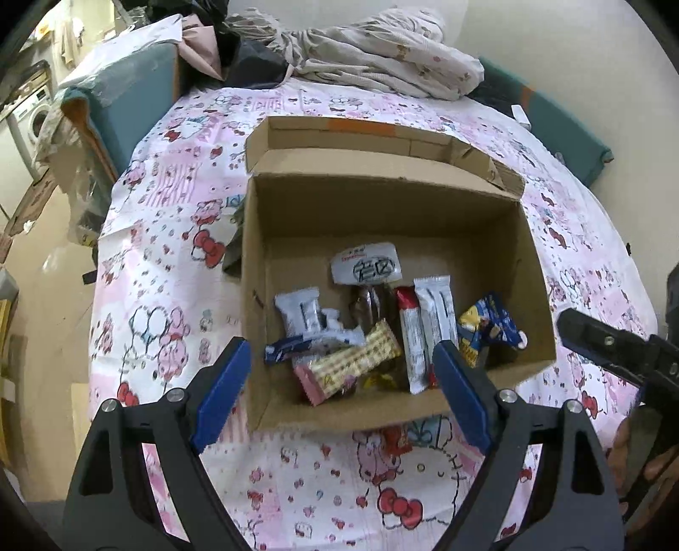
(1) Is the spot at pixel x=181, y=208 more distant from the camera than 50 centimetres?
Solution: no
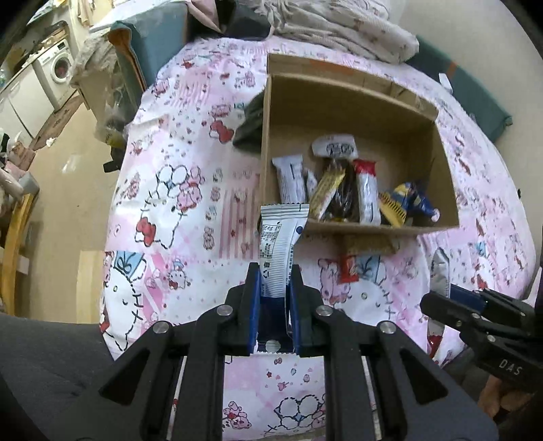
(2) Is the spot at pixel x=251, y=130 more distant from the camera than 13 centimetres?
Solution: yes
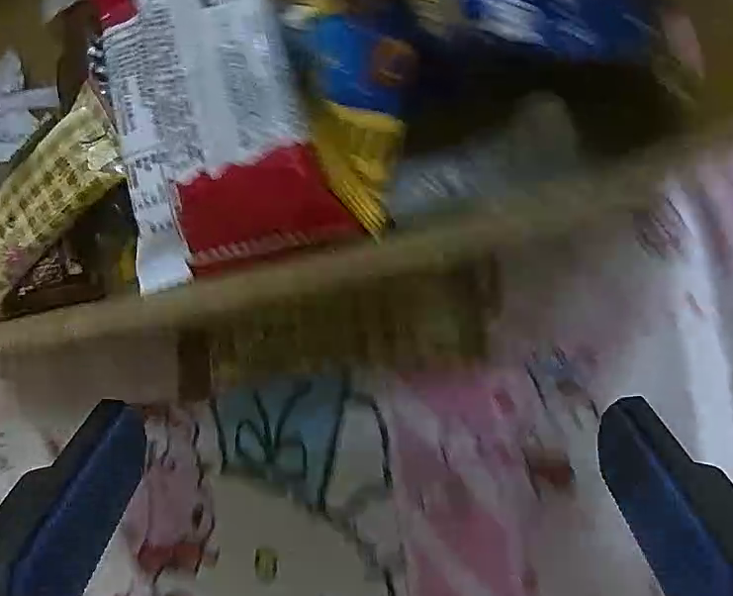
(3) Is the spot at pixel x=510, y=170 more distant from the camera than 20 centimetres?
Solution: no
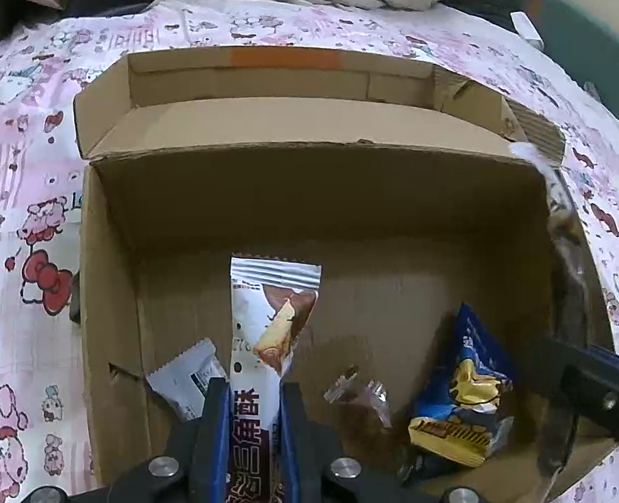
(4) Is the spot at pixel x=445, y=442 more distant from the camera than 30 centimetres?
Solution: no
